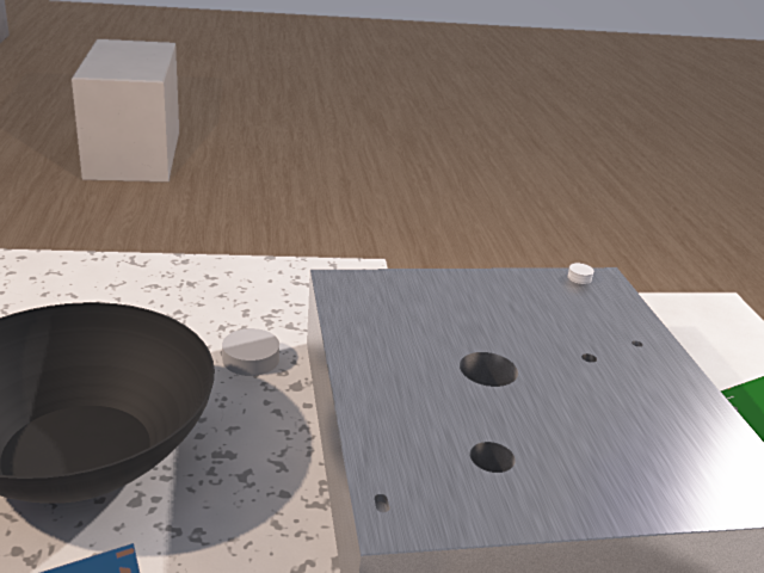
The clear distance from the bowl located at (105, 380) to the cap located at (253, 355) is 1.7 in.
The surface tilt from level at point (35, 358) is 53 deg.
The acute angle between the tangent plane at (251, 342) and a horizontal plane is 0 deg.
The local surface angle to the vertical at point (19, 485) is 18 deg.
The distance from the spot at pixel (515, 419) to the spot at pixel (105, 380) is 8.7 in.
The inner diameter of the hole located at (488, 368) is 1.2 in.
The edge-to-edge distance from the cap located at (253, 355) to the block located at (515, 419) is 0.7 in.
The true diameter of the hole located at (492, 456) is 0.8 in.
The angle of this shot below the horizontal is 30 deg.
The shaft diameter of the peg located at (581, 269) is 0.6 in.
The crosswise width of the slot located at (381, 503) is 0.2 in.
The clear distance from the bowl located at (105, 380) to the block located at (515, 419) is 2.1 in.
